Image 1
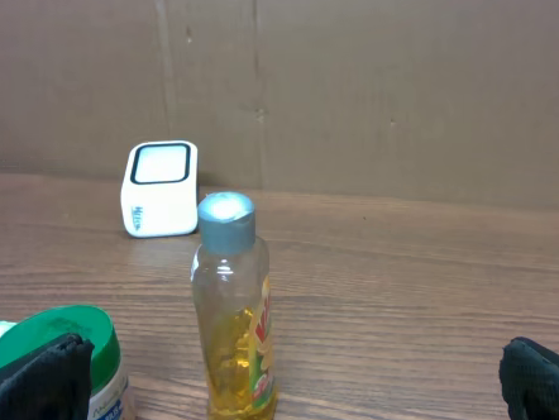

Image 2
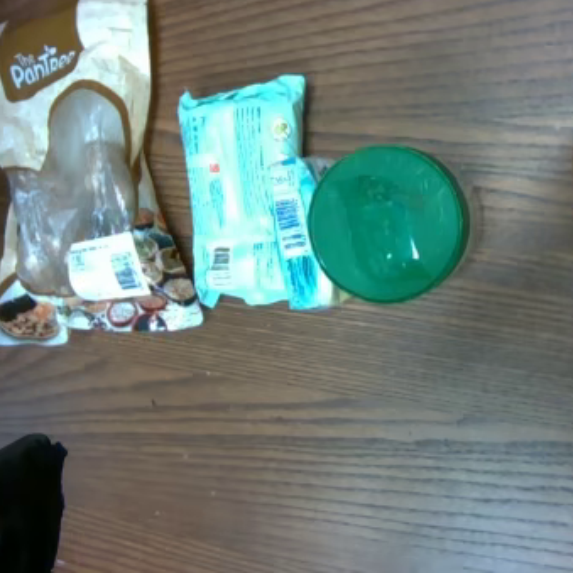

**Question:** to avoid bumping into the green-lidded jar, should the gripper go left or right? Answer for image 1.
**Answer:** Right

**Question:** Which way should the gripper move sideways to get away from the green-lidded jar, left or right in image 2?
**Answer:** Left

